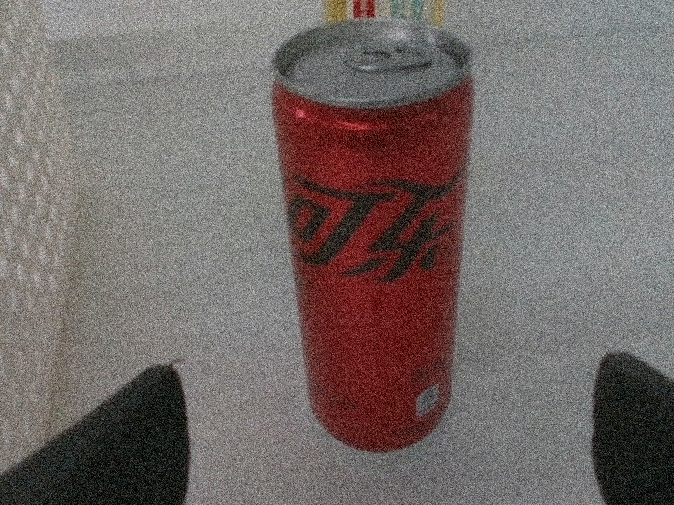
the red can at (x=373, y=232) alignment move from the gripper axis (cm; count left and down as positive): [0.2, -0.4]
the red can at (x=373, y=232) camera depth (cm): 18.6
